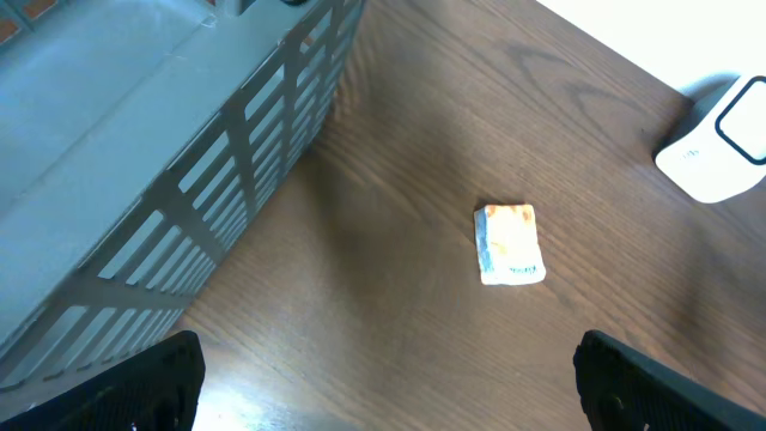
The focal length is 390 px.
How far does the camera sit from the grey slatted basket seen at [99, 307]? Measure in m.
0.141 m.
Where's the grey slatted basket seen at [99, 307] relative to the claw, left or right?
Left.
